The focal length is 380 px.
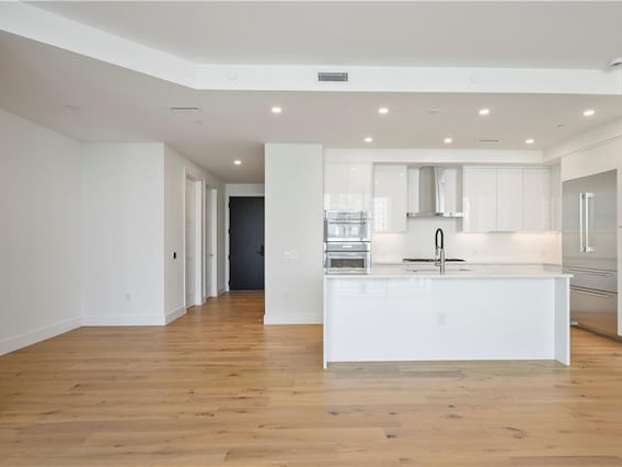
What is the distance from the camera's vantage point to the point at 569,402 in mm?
2643

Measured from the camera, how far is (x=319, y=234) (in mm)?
5374

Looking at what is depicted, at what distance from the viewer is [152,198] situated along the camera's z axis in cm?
538

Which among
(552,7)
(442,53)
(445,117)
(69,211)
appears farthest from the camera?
(69,211)

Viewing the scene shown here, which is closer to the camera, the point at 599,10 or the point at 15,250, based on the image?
the point at 599,10

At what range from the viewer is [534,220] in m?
5.93

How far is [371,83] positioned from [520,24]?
3.90 feet

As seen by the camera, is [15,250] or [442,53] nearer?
[442,53]

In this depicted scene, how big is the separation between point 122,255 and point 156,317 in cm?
97

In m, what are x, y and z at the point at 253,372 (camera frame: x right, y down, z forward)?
(-0.50, 1.22, 3.40)

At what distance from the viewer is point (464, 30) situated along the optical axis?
106 inches

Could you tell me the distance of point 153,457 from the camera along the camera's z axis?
209cm

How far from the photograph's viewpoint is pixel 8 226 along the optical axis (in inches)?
163

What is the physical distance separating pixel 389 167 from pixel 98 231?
171 inches

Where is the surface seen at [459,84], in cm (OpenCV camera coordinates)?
(131, -131, 333)

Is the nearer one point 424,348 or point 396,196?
point 424,348

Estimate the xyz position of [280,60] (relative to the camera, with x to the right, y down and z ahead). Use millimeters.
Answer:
(-251, -1461, 3254)

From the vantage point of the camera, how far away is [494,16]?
2.52 meters

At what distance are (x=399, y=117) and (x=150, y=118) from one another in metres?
2.72

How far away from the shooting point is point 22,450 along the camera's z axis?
220 centimetres

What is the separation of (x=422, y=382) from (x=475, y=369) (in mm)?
614

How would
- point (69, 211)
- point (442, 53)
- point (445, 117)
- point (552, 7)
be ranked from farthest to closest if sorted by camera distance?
point (69, 211) → point (445, 117) → point (442, 53) → point (552, 7)

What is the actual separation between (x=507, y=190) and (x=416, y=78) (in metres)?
3.50
